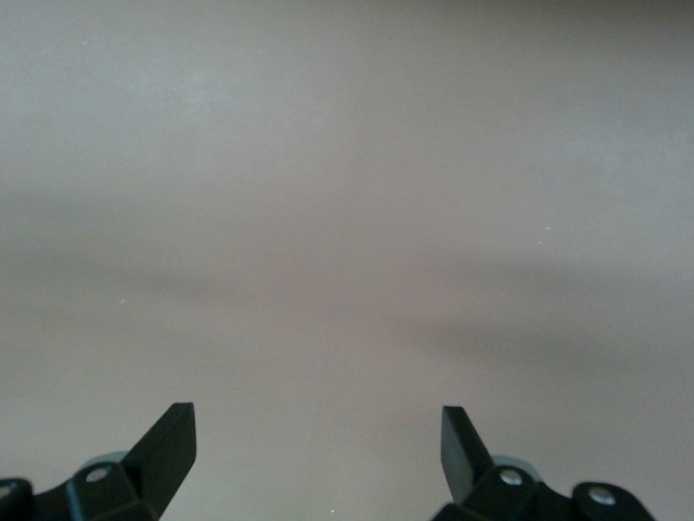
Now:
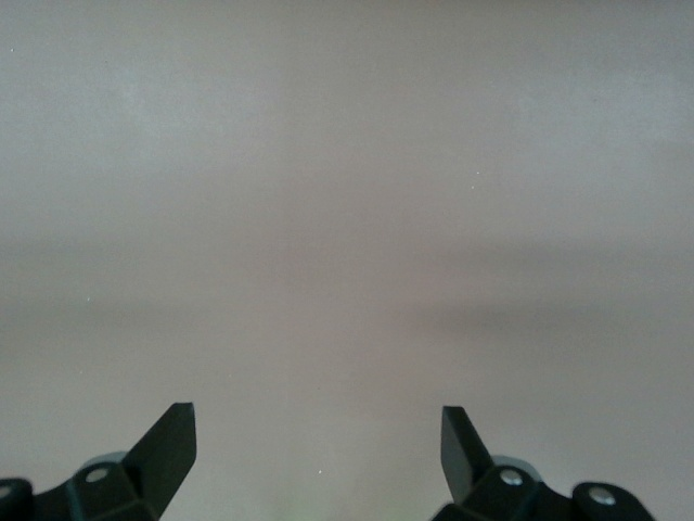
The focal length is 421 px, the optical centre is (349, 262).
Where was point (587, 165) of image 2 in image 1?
[670, 237]
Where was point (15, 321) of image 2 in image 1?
[46, 314]
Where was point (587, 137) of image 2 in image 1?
[674, 207]
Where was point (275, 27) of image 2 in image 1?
[357, 50]
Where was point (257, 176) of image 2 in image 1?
[314, 201]
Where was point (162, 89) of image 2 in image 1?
[229, 99]
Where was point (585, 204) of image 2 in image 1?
[660, 278]
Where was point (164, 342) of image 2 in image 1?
[192, 357]
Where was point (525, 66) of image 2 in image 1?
[618, 124]
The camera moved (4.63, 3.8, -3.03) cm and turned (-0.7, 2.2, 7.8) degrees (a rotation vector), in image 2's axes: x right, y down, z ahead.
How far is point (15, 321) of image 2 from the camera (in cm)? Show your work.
Same point in image 1: (46, 314)
Lens distortion: small
With the camera's turn undone = (46, 314) rotated by (0.7, -2.2, -7.8) degrees = (31, 353)
Parallax in y = 353 - 321 = 32 px
Pixels from centre = 353 - 262 = 91 px
Depth = (focal length × move down - pixels from centre × move ahead) / parallax = (421 × 3.8 - 91 × (-3.03)) / 32 = (1599.8 - (-275.73)) / 32 = 1875.53 / 32 = 58.6 cm
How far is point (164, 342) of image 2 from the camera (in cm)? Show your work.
Same point in image 1: (192, 357)
Lens distortion: small
With the camera's turn undone = (192, 357) rotated by (0.7, -2.2, -7.8) degrees = (188, 375)
Parallax in y = 375 - 342 = 33 px
Pixels from centre = 375 - 262 = 113 px
Depth = (focal length × move down - pixels from centre × move ahead) / parallax = (421 × 3.8 - 113 × (-3.03)) / 33 = (1599.8 - (-342.39)) / 33 = 1942.19 / 33 = 58.9 cm
